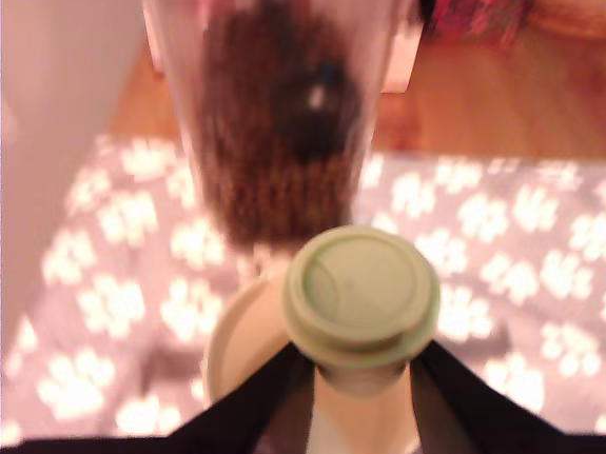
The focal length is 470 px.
For a 7.2 centimetres opening, is the round pale green lid narrow enough? (yes/no)
Answer: Yes.
Quick one: depth of the open pale yellow coffee cup?
Answer: Looking through the camera, the open pale yellow coffee cup is about 18.6 centimetres away.
what's the real distance the round pale green lid at (362,293) to the grey paw-print tablecloth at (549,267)
Answer: Measured in 3D, the distance from the round pale green lid to the grey paw-print tablecloth is 23.3 centimetres.
Estimate depth: the grey paw-print tablecloth.
Answer: The camera depth at the grey paw-print tablecloth is 29.6 centimetres.
